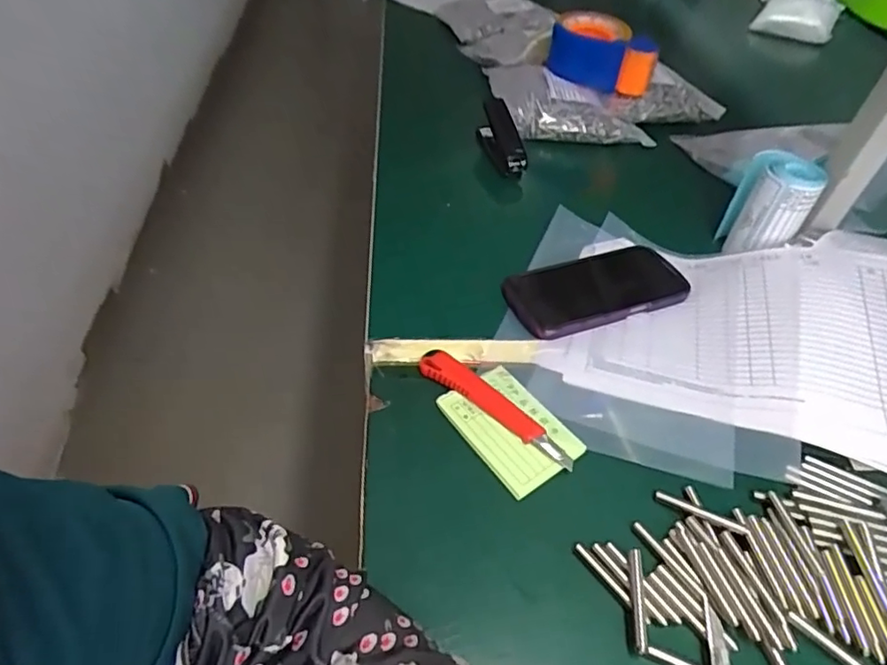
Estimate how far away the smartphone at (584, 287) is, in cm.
52.7
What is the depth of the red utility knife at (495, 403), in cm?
43.4
